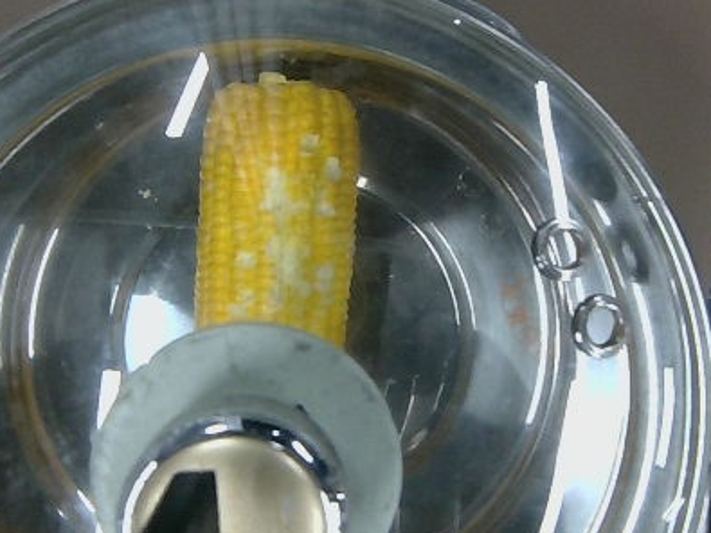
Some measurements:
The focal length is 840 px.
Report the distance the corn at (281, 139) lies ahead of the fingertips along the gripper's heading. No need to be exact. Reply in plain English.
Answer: Measured along the approach axis, the fingertips are short of the corn at (281, 139) by 4 inches.
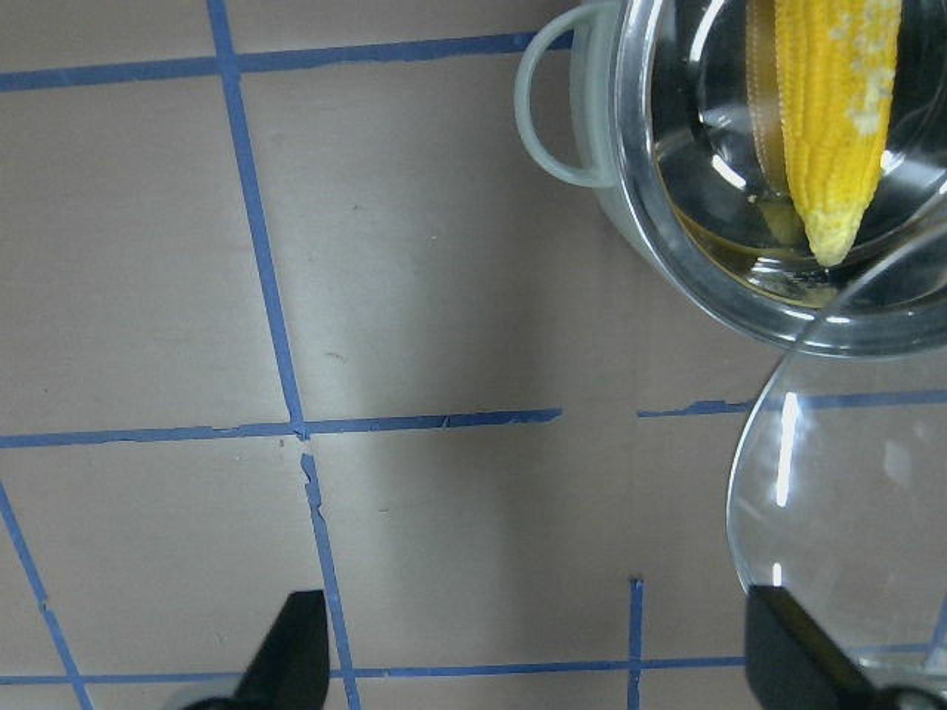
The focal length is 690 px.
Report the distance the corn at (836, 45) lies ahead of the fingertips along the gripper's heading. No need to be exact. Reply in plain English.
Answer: Measured along the approach axis, the fingertips are short of the corn at (836, 45) by 6 inches.
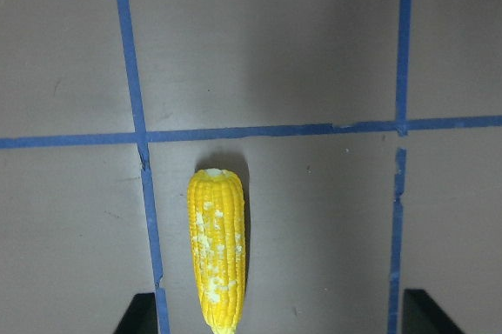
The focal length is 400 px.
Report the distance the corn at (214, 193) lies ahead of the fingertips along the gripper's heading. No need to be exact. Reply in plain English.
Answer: Measured along the approach axis, the fingertips are short of the corn at (214, 193) by 7 inches.
